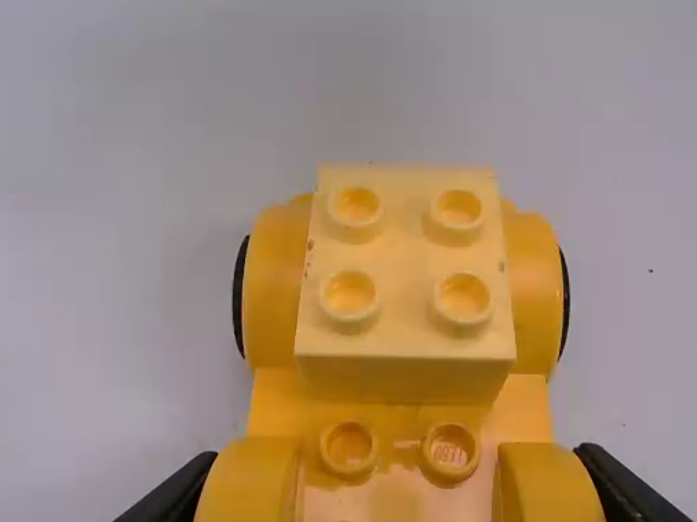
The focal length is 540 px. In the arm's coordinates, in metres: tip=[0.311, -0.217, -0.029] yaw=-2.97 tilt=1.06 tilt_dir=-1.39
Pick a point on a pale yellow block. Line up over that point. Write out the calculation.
Pale yellow block: pixel (404, 266)
Spot straight below the gripper: (397, 479)
Error right in the image ≈ 0.002 m
Error up in the image ≈ 0.024 m
Image right, in the arm's axes = (cos(yaw), sin(yaw)) = (cos(-2.97), sin(-2.97)) = (-0.985, -0.171)
Image up, in the arm's axes = (-sin(yaw), cos(yaw)) = (0.171, -0.985)
Move = error right × image right + error up × image up = 0.002 × (-0.985, -0.171) + 0.024 × (0.171, -0.985) = (0.002, -0.024) m
Target = tip + move = (0.311, -0.217) + (0.002, -0.024) = (0.313, -0.241) m
Length of the move = √(0.002² + (-0.024)²) = 0.024 m
Lined up before moving (within 0.02 m)? 0.024 ≥ 0.02, so no
